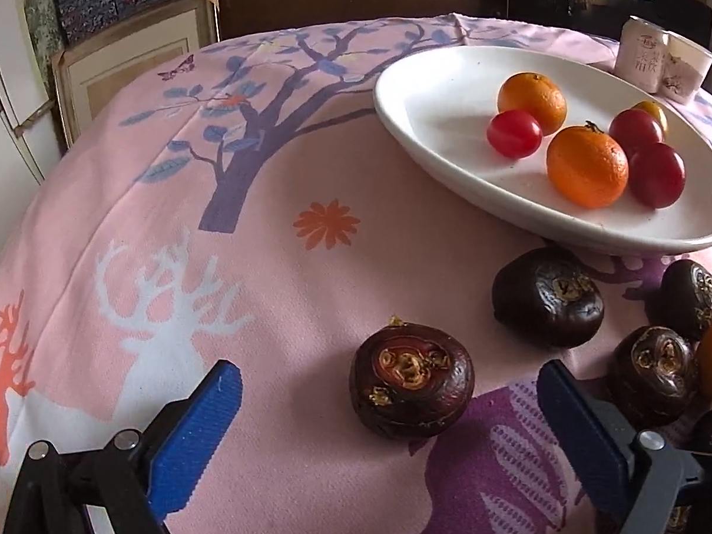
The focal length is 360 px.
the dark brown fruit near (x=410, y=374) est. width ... 3.9 cm
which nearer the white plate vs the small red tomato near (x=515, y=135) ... the small red tomato
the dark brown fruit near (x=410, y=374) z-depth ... 10.8 cm
